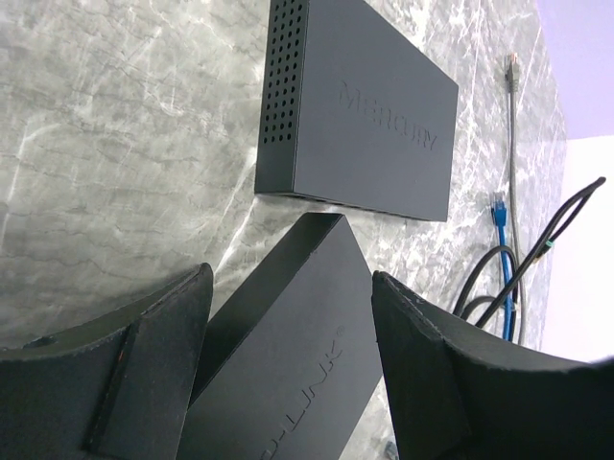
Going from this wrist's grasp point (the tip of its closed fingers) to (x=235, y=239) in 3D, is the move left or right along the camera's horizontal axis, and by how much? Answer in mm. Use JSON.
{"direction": "left", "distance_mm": 25}

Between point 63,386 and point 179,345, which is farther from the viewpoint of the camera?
point 179,345

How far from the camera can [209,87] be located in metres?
0.15

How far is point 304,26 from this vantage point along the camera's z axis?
0.504ft

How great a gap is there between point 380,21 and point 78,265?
0.18 m

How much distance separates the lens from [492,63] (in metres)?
0.40

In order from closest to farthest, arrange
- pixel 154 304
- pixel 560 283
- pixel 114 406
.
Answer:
pixel 114 406 < pixel 154 304 < pixel 560 283

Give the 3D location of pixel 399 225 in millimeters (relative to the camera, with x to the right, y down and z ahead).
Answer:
(67, -5, 270)

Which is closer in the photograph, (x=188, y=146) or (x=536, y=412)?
(x=536, y=412)

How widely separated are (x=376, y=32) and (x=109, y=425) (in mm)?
197

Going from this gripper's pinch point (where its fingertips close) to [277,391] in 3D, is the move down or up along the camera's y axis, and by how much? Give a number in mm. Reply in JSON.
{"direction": "down", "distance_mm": 46}

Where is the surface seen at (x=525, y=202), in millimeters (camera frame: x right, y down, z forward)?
(315, -43, 534)

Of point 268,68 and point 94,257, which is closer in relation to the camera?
point 94,257

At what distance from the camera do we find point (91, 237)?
0.12 m

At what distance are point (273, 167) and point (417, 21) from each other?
19.3 cm

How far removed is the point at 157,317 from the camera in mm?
97

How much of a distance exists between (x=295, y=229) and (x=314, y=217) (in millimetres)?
11

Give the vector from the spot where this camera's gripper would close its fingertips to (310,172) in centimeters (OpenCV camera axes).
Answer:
(0.8, -4.3, 1.1)

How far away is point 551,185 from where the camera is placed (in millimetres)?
667

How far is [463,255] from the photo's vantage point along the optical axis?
367 mm

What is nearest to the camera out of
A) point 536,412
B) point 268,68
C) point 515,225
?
point 536,412

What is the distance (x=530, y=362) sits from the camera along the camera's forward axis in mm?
62

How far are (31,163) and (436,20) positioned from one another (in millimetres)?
301

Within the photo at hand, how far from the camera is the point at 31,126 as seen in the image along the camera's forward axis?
108 mm

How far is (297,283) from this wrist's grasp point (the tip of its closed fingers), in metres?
0.007

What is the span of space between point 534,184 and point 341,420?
0.54 meters

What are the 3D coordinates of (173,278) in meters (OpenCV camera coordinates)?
(-0.051, 0.018, 0.144)
